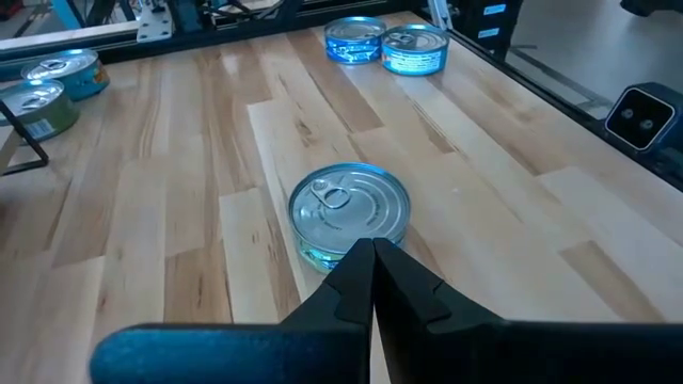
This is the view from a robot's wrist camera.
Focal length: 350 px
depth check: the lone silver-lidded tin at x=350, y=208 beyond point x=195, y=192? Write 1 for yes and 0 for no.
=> 0
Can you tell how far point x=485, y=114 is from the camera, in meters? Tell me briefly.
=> The range from the camera to point x=485, y=114 is 0.370 m.
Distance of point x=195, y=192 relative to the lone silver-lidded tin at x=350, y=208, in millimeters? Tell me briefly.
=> A string stretched from the lone silver-lidded tin at x=350, y=208 to point x=195, y=192 would measure 150 mm.
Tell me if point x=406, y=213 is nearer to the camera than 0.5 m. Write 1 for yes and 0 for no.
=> 1
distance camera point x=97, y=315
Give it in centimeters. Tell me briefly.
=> Point x=97, y=315 has a depth from the camera of 22.7 cm.
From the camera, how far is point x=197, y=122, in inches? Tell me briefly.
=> Point x=197, y=122 sits 15.2 in from the camera.
